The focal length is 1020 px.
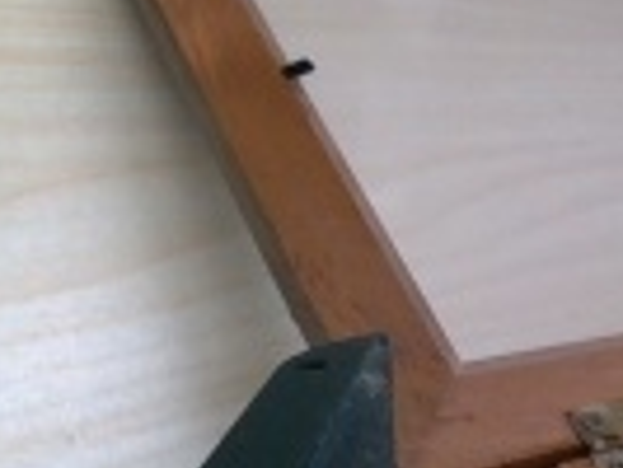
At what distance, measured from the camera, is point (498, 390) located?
0.524ft

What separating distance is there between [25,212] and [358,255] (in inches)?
2.80

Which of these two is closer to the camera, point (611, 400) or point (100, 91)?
point (611, 400)

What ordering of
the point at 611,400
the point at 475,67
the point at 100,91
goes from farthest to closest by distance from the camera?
the point at 475,67 → the point at 100,91 → the point at 611,400

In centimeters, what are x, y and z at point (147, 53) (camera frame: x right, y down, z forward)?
(-3.4, -3.9, 24.8)

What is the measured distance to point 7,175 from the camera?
21.8 centimetres

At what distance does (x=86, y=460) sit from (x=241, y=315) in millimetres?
42

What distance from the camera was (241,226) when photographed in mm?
226

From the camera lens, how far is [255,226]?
0.18 meters

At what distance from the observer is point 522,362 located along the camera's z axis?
16.6cm

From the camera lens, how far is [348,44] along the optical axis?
0.26 m

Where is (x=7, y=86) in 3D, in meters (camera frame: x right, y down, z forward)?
(-0.059, -0.028, 0.231)

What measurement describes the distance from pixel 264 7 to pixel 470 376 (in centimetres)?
12.9

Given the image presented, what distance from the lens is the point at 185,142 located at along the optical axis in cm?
23.5

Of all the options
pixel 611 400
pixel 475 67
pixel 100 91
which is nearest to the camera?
pixel 611 400

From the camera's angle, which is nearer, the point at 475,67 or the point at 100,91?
the point at 100,91

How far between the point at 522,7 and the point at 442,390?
162 mm

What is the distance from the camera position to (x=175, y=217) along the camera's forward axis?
22.2 cm

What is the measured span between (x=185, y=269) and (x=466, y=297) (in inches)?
2.29

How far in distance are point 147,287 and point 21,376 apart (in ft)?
0.10

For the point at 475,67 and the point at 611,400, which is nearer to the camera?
the point at 611,400

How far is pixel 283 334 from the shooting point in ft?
0.69

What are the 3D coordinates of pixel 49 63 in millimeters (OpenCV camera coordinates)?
(-52, -35, 238)
